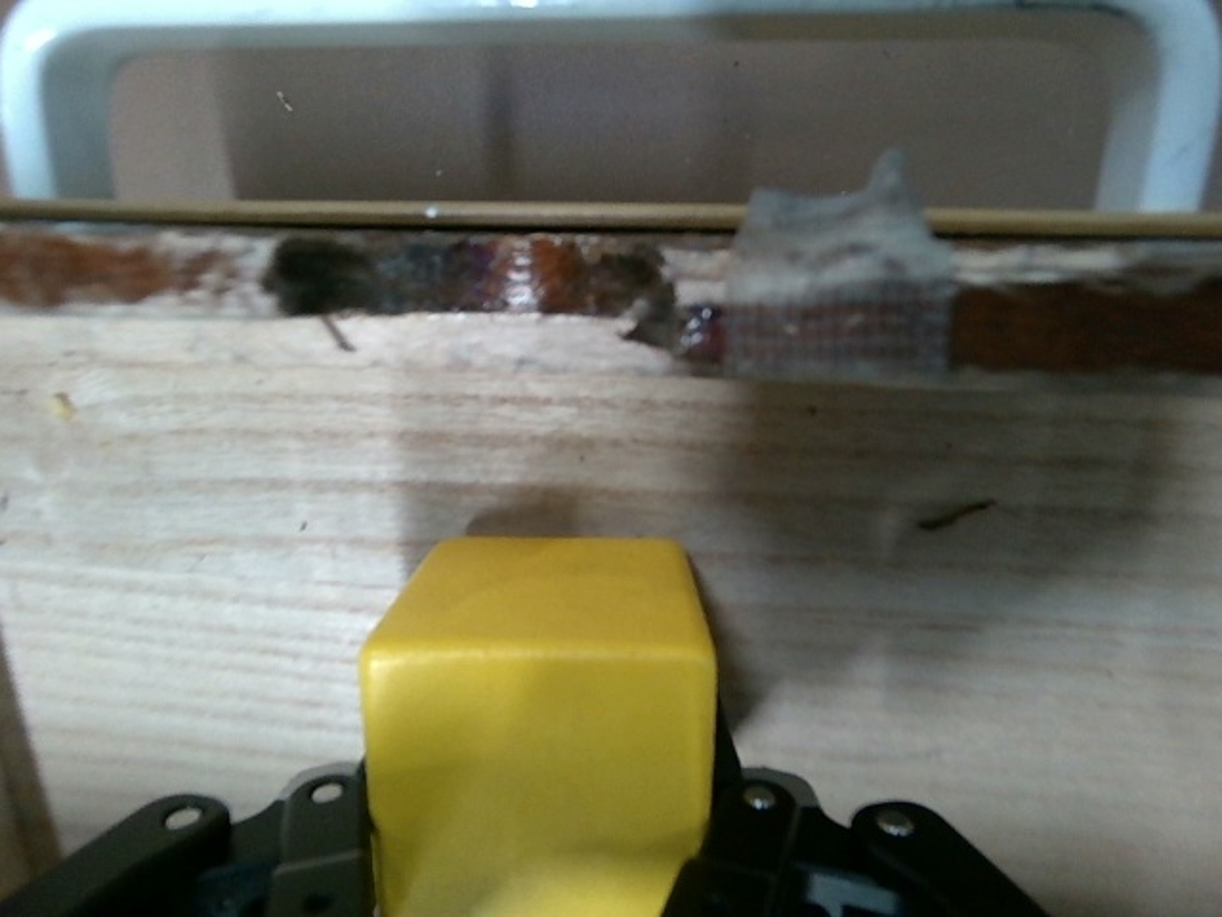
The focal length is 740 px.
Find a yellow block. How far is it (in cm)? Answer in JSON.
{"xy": [541, 669], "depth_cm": 10.6}
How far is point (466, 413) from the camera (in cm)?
14.8
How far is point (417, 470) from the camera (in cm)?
15.3
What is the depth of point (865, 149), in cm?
22.7
